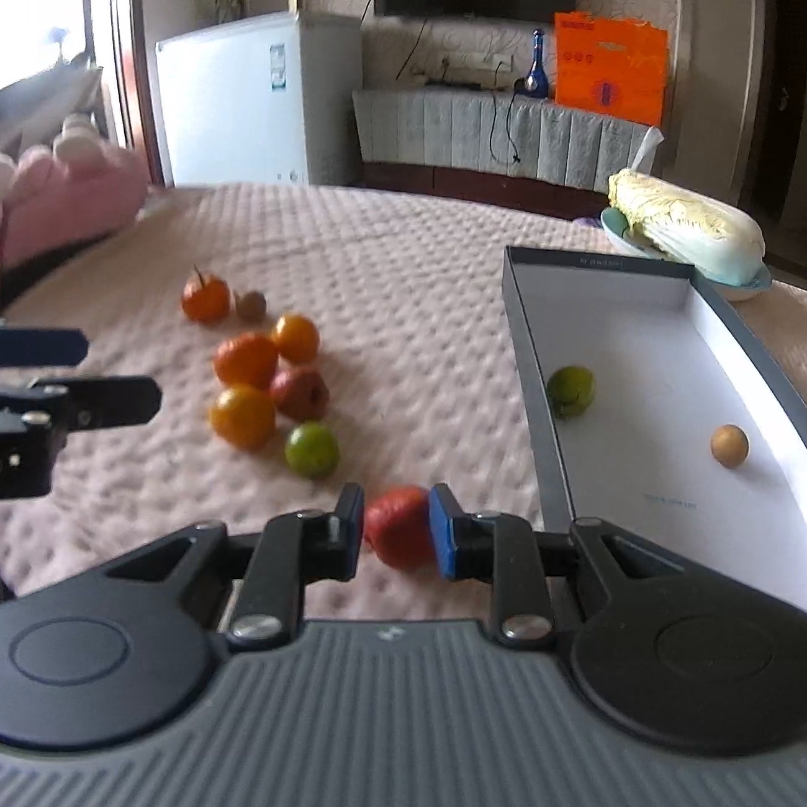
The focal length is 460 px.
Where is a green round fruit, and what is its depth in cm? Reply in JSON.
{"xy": [571, 390], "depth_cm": 23.6}
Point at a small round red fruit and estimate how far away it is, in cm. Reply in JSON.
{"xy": [400, 527], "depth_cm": 17.0}
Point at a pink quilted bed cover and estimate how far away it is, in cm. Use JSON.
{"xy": [387, 247], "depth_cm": 43.2}
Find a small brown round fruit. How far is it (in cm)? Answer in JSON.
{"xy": [729, 444], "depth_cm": 20.1}
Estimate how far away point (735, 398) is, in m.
0.26
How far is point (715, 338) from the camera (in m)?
0.29
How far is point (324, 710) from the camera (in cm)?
4.1
